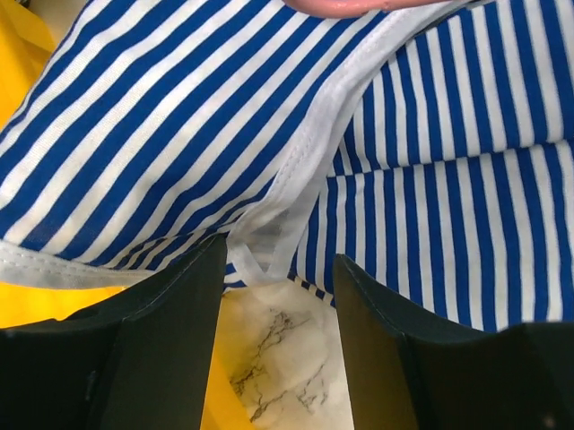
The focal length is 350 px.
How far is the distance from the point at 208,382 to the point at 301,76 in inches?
6.10

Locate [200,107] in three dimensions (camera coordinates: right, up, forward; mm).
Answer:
(-28, 35, 111)

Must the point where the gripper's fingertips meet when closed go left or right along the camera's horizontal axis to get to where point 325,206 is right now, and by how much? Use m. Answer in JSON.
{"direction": "right", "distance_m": 0.024}

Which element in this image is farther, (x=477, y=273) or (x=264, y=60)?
(x=477, y=273)

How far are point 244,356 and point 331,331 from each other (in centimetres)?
5.5

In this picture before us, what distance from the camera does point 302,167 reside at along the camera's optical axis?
0.416 feet

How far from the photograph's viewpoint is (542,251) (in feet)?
0.461

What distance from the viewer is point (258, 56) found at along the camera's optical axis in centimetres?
12.5

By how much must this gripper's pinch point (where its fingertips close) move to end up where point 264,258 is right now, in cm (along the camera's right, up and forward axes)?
(-0.5, 0.1, 1.3)

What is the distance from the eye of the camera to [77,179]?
10.0cm

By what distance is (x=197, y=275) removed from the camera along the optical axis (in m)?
0.115

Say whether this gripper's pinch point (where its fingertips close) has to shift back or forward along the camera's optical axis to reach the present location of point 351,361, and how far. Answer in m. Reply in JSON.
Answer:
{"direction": "back", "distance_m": 0.047}

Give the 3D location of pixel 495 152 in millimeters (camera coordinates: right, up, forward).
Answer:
(90, 29, 152)

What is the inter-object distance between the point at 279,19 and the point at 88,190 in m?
0.092

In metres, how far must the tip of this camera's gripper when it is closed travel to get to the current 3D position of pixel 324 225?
0.039

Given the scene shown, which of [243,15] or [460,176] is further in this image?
[460,176]

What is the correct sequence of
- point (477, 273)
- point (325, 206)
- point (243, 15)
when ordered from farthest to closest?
point (325, 206) > point (477, 273) > point (243, 15)

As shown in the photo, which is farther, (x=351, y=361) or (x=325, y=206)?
(x=325, y=206)

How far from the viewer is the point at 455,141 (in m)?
0.151

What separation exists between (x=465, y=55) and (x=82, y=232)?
165 mm

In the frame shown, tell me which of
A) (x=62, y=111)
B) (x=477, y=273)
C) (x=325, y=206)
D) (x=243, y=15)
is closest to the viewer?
(x=62, y=111)

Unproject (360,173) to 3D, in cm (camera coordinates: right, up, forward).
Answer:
(3.5, 2.3, 17.6)

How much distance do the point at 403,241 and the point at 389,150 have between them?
0.138ft

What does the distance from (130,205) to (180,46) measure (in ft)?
0.179

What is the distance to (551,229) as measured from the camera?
140mm

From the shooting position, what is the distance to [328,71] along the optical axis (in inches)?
5.59

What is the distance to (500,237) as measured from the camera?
0.475 ft
